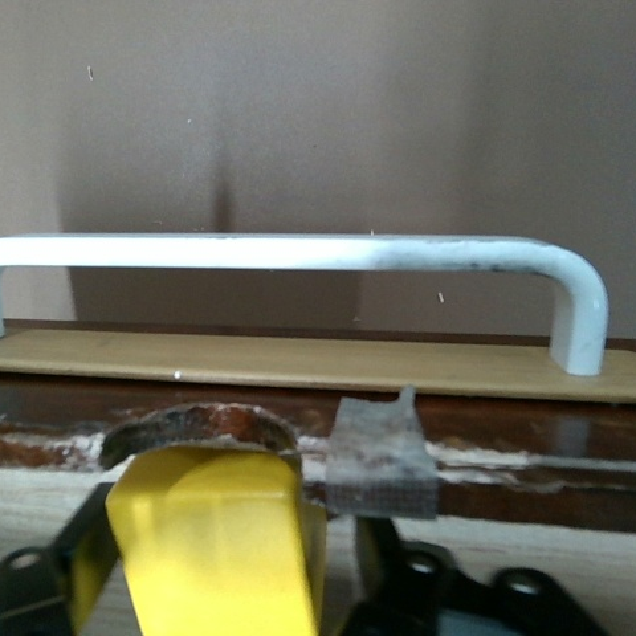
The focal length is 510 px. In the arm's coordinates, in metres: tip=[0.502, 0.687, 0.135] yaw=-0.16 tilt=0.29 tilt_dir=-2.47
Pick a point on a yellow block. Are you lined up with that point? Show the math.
Yellow block: pixel (213, 543)
Going straight down, the gripper lands at: (242, 506)
Gap right in the picture ≈ 0.002 m
Gap up in the picture ≈ 0.017 m (measured parallel to the ground, though from here the point appears below the landing spot)
Picture right, in the arm's axes = (cos(yaw), sin(yaw)) = (cos(-0.16), sin(-0.16)) = (0.987, -0.159)
Picture up, in the arm's axes = (-sin(yaw), cos(yaw)) = (0.159, 0.987)
Move = gap right · picture right + gap up · picture up = 0.002 · (0.987, -0.159) + 0.017 · (0.159, 0.987) = (0.005, 0.016) m
Goal = tip + move = (0.502, 0.687) + (0.005, 0.016) = (0.507, 0.703) m
Length of the move = √(0.005² + 0.016²) = 0.017 m
Lined up (within 0.02 m)? 0.017 < 0.02, so yes
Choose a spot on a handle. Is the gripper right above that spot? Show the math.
Handle: pixel (273, 253)
Going straight down, the gripper lands at: (242, 506)
Gap right in the picture ≈ 0.015 m
Gap up in the picture ≈ 0.085 m
Picture right, in the arm's axes = (cos(yaw), sin(yaw)) = (cos(-0.16), sin(-0.16)) = (0.987, -0.159)
Picture up, in the arm's axes = (-sin(yaw), cos(yaw)) = (0.159, 0.987)
Move = gap right · picture right + gap up · picture up = 0.015 · (0.987, -0.159) + 0.085 · (0.159, 0.987) = (0.028, 0.082) m
Goal = tip + move = (0.502, 0.687) + (0.028, 0.082) = (0.530, 0.769) m
Length of the move = √(0.028² + 0.082²) = 0.087 m
Lined up (within 0.02 m)? 0.087 ≥ 0.02, so no
